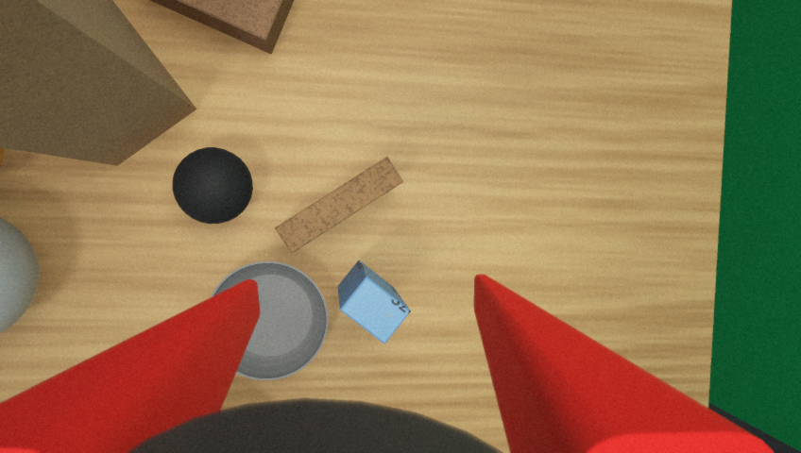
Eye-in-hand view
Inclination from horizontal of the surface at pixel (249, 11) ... 0 deg
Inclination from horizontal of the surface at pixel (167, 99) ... 90 deg
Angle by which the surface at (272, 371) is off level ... 64 deg
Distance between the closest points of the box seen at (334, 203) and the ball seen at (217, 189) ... 0.8 inches
